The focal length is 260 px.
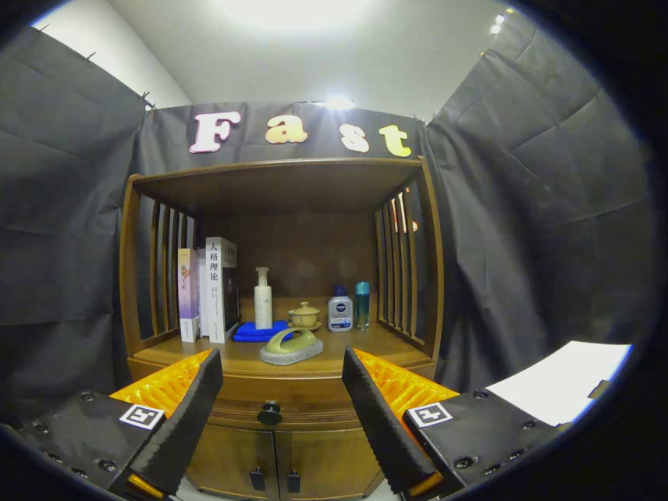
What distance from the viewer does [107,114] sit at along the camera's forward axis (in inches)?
26.92

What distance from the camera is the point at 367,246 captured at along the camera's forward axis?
743 mm

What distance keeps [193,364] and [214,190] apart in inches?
17.77

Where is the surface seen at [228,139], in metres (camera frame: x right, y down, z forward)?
(-0.541, -0.696, 1.170)

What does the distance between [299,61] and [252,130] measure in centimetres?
135.6

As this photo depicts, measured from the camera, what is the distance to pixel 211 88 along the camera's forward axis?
195.2 centimetres

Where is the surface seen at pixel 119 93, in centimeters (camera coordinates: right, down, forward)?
(-109.6, -101.7, 73.1)

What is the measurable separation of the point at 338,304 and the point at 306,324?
0.318 ft

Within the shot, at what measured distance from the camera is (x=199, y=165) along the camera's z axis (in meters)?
1.10

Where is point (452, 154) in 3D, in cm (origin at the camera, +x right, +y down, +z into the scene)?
(71.2, -62.5, 127.6)

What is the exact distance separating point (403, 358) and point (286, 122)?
141.6 centimetres

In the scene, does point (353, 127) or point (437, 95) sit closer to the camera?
point (353, 127)

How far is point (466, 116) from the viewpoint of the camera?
1093mm

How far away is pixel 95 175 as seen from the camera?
0.67 meters

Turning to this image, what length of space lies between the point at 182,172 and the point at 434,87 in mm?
2646

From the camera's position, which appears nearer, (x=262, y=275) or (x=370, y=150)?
(x=262, y=275)

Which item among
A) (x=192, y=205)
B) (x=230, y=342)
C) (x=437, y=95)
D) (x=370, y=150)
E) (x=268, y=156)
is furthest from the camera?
(x=437, y=95)

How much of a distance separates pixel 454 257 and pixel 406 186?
78.9cm

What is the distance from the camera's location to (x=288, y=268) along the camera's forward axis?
711 mm

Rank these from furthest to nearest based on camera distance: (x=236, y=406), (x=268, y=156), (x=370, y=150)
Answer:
(x=370, y=150) > (x=268, y=156) > (x=236, y=406)

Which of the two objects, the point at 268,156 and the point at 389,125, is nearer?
the point at 268,156

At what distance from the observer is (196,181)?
408 mm

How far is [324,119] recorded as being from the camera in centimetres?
134.6
